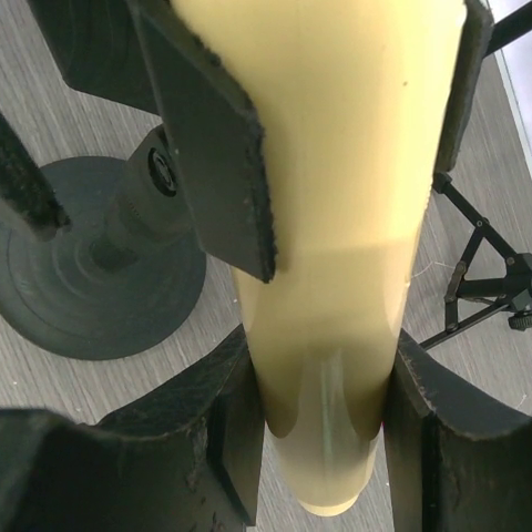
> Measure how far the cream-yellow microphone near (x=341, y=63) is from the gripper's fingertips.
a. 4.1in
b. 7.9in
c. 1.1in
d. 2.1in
a. 4.1in
